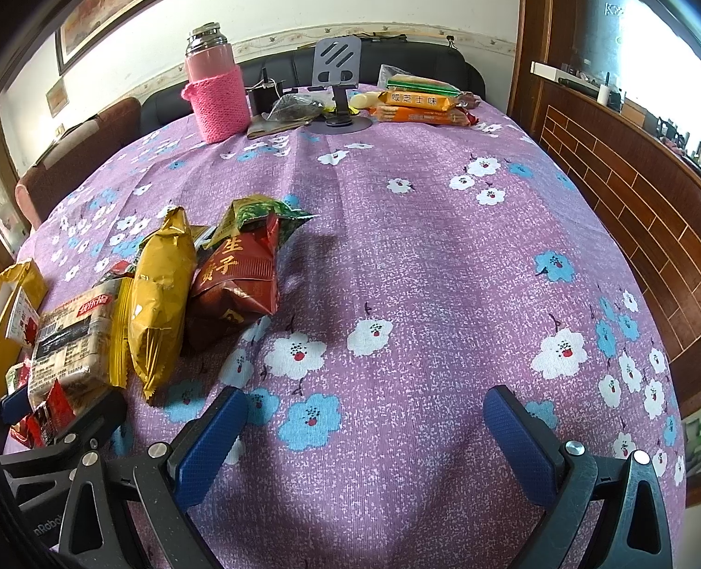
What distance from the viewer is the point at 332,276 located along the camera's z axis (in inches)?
5.95

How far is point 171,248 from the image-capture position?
0.111 meters

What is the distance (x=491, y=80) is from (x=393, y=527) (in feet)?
5.649

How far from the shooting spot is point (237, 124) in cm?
33.6

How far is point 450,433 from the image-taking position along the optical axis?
91 mm

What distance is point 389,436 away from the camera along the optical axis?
0.094m

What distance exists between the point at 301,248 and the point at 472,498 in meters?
0.155

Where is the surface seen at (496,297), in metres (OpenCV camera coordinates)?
(0.072, 0.006, 0.127)

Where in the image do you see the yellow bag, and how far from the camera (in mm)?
(160, 295), 93 mm

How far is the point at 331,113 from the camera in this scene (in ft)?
1.128

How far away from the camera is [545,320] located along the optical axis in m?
0.112

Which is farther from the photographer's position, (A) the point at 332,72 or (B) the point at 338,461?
(A) the point at 332,72

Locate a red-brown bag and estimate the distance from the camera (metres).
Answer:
(239, 281), 0.107 metres

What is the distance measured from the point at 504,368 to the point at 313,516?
0.318ft

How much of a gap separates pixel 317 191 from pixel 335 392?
149 mm

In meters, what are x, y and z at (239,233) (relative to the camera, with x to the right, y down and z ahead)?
(-0.051, -0.024, 0.123)

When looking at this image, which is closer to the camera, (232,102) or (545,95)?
(232,102)

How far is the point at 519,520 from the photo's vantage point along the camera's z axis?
0.062 m

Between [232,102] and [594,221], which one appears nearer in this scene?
[594,221]
